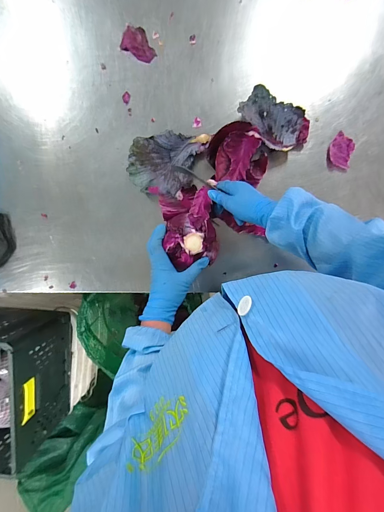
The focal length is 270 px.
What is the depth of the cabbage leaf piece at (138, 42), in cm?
60.2
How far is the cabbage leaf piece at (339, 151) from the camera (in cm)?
57.1
